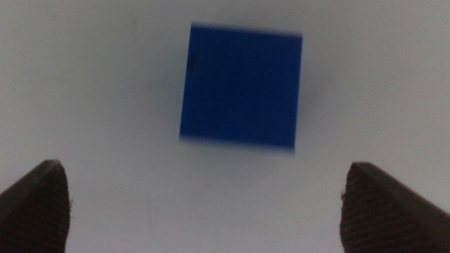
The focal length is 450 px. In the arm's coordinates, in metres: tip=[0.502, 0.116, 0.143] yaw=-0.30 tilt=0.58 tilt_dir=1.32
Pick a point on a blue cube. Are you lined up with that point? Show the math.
Blue cube: pixel (242, 73)
Where the gripper would land: (199, 188)
Offset right in the picture ~ 0.019 m
Offset up in the picture ~ 0.050 m
Picture right, in the arm's axes = (cos(yaw), sin(yaw)) = (cos(-0.30), sin(-0.30)) = (0.955, -0.296)
Picture up, in the arm's axes = (-sin(yaw), cos(yaw)) = (0.296, 0.955)
Move = offset right * picture right + offset up * picture up = 0.019 * (0.955, -0.296) + 0.050 * (0.296, 0.955) = (0.033, 0.042) m
New position = tip + move = (0.502, 0.116) + (0.033, 0.042) = (0.535, 0.158) m
Length of the move = sqrt(0.033**2 + 0.042**2) = 0.053 m
Lined up (within 0.02 m)? 0.053 >= 0.02, so no
